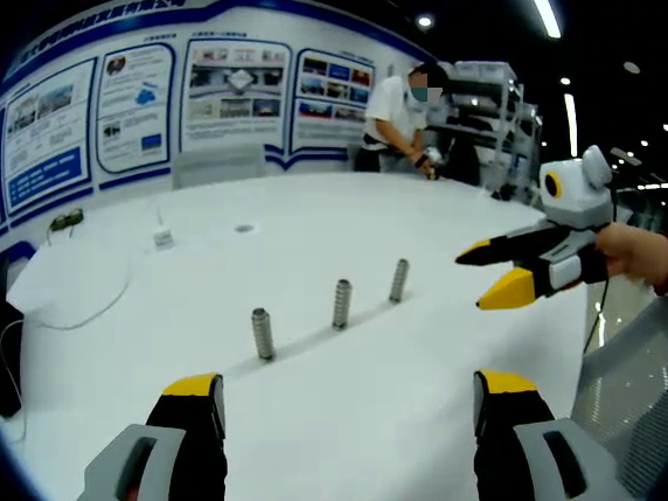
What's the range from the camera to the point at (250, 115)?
184.9 centimetres.
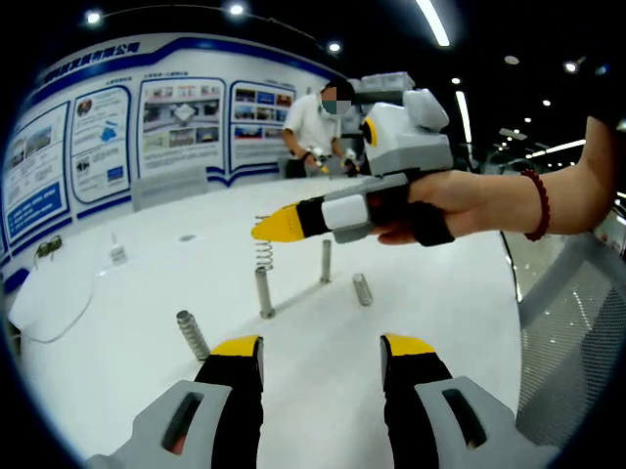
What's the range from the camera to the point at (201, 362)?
14.4 centimetres.
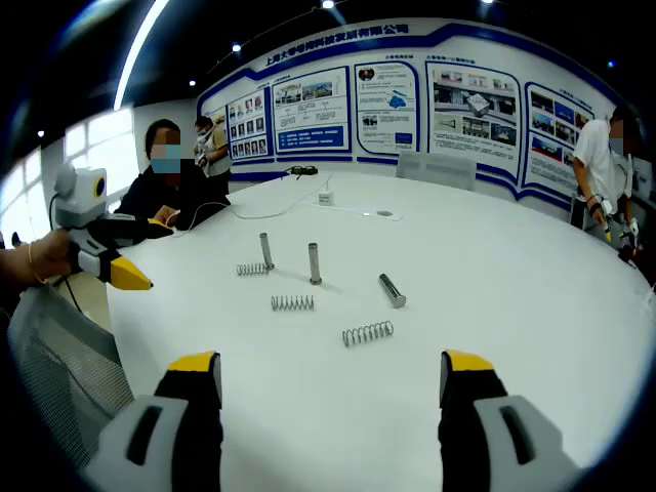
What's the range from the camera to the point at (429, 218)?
50.6 centimetres.
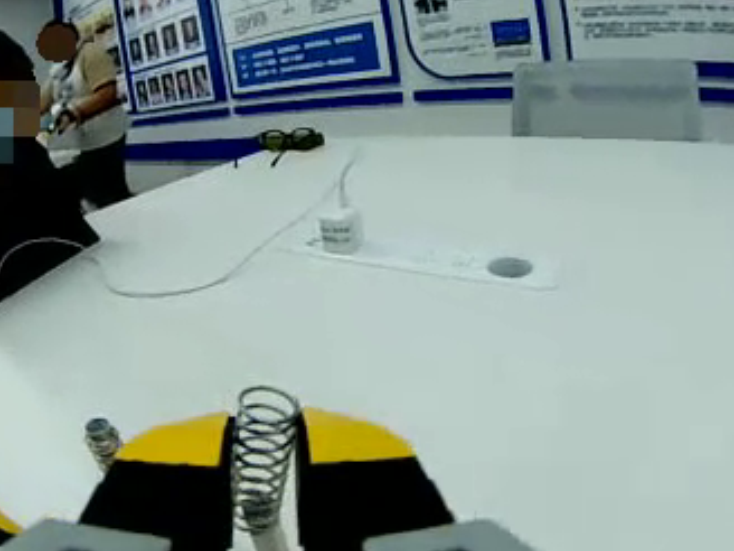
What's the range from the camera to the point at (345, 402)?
27.3 centimetres.
